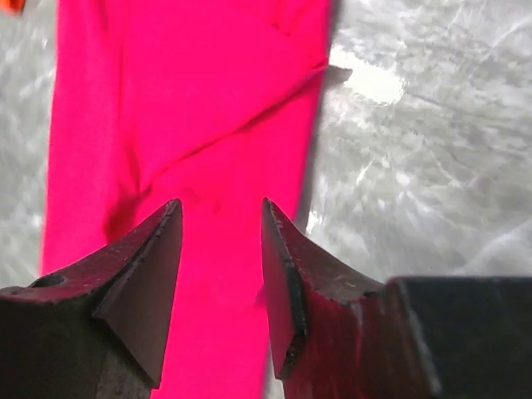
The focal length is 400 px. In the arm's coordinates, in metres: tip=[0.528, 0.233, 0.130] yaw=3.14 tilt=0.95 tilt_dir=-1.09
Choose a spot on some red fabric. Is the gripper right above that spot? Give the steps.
Red fabric: pixel (193, 25)
Spot straight below the gripper: (329, 178)
Gap right in the image ≈ -0.093 m
Gap up in the image ≈ 0.103 m
Image right, in the arm's axes = (cos(yaw), sin(yaw)) = (cos(3.14), sin(3.14)) = (-1.000, 0.002)
Image up, in the arm's axes = (-sin(yaw), cos(yaw)) = (-0.002, -1.000)
Move = gap right · image right + gap up · image up = -0.093 · (-1.000, 0.002) + 0.103 · (-0.002, -1.000) = (0.093, -0.103) m
Target = tip + move = (0.528, 0.233) + (0.093, -0.103) = (0.621, 0.130) m
Distance to move = √(0.093² + (-0.103)²) = 0.139 m
Lined up (within 0.02 m)? 0.139 ≥ 0.02, so no
